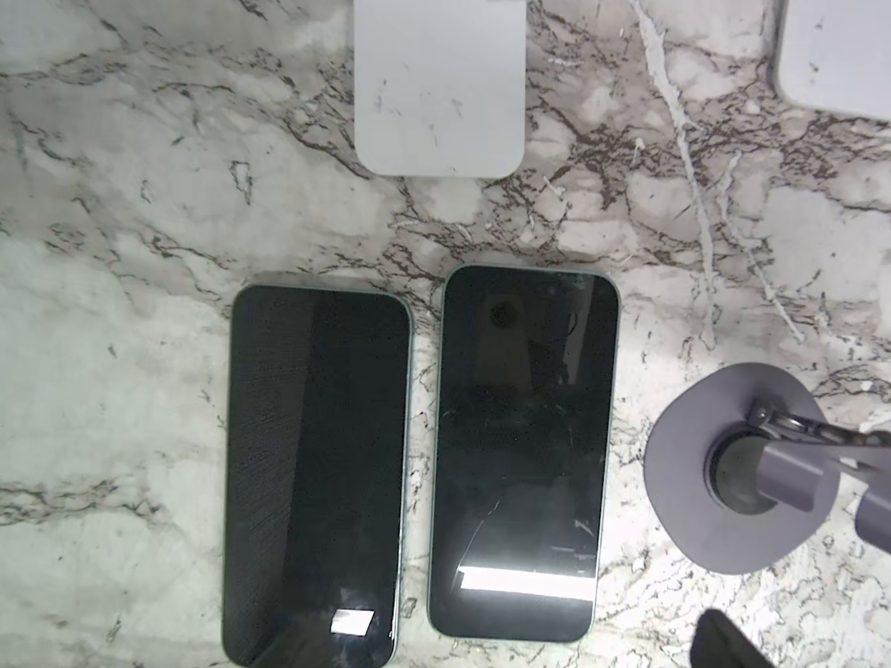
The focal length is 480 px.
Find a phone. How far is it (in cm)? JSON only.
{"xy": [528, 337], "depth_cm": 19.0}
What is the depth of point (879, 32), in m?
0.187
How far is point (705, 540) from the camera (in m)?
0.208
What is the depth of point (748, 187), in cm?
19.8
